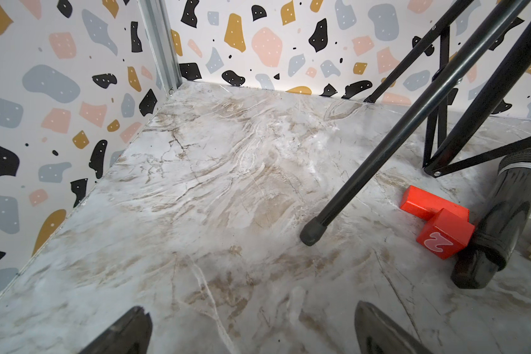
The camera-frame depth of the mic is 0.181 m.
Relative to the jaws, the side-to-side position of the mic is 0.191 m right.
